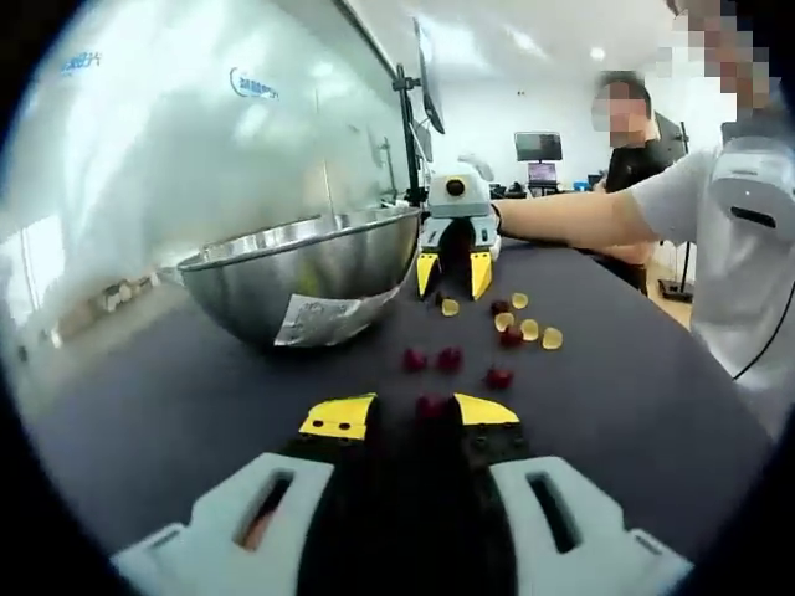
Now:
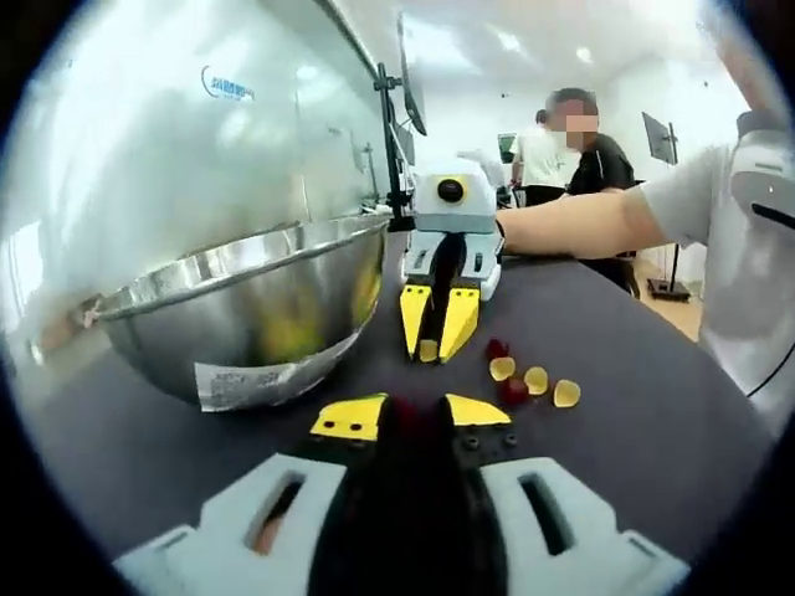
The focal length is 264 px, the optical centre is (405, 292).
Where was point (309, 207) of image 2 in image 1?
[332, 201]
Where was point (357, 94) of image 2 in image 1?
[375, 94]
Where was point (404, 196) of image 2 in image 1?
[422, 192]
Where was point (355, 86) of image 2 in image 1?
[374, 86]
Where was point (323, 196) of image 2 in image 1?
[343, 191]
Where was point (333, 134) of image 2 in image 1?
[352, 132]
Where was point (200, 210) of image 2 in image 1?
[228, 201]
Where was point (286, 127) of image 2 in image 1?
[308, 124]
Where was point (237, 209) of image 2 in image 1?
[262, 201]
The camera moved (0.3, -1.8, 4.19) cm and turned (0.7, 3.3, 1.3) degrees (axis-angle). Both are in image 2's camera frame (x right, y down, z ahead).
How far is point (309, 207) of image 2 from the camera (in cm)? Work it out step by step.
Same point in image 1: (332, 201)
Lens distortion: too large to triangulate
Estimated depth ~ 107.5 cm
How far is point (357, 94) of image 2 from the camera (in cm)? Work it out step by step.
Same point in image 1: (375, 94)
Lens distortion: too large to triangulate
Estimated depth ~ 159.4 cm
